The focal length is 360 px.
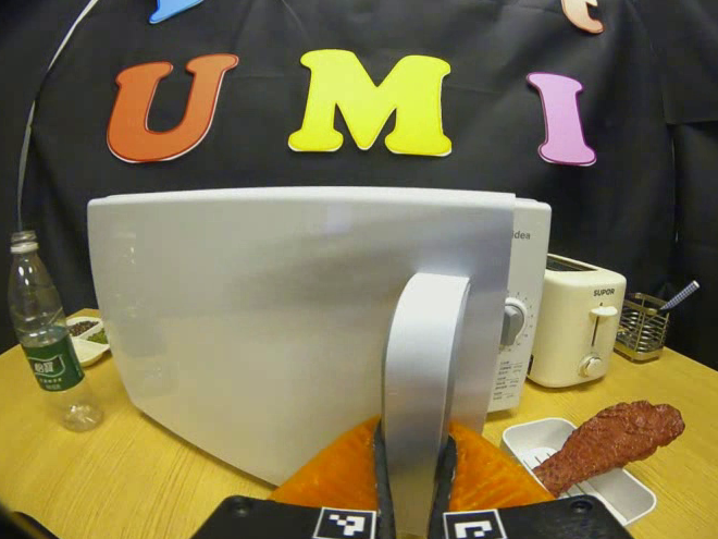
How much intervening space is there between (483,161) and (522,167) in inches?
3.73

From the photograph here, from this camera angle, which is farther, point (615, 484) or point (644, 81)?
point (644, 81)

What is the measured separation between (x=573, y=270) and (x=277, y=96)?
66.6 centimetres

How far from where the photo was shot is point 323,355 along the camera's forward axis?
13.1 cm

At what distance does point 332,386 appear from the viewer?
0.13m

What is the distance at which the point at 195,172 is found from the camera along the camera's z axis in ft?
2.09

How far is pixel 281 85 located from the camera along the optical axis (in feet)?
2.09

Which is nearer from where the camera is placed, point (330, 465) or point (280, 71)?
point (330, 465)

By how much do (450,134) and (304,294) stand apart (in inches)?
26.26

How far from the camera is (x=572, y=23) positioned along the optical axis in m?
0.61

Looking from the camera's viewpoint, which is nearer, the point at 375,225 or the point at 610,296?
the point at 375,225

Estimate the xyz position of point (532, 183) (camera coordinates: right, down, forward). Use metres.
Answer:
(0.377, -0.220, 0.679)

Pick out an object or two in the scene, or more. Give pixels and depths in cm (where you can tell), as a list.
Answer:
- white microwave door (249, 319): 14.0 cm
- cream toaster (578, 325): 31.8 cm
- wire basket (643, 325)
- small white tray (631, 497): 13.3 cm
- plastic water bottle (48, 335)

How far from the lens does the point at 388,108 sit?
0.66m

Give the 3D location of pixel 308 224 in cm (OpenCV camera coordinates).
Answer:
(-1.8, -1.7, 12.0)

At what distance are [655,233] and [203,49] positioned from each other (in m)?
1.26

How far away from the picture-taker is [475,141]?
0.67m

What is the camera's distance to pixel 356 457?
0.304 feet
